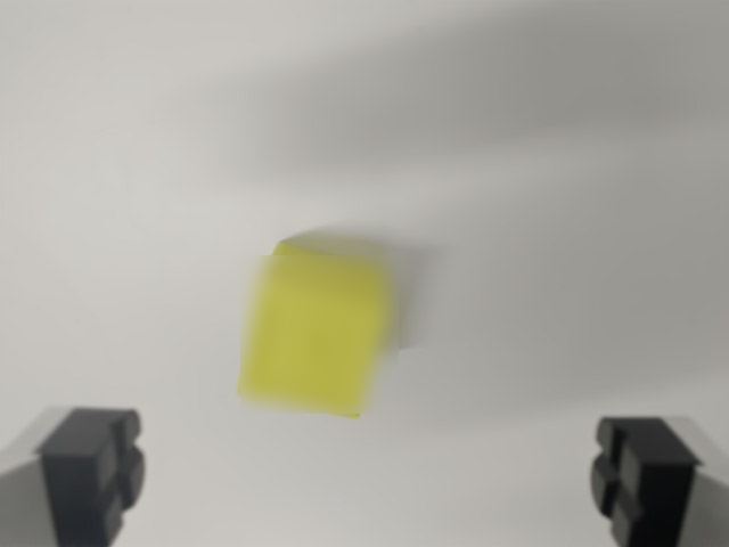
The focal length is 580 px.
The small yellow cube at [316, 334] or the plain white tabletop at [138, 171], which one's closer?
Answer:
the small yellow cube
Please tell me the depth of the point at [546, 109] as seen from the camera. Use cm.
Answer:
26.8 cm
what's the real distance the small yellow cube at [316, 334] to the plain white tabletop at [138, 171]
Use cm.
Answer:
11.9 cm
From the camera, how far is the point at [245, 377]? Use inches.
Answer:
9.5 in
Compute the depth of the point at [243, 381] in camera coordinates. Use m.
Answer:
0.242 m
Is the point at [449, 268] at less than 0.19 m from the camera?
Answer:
nope
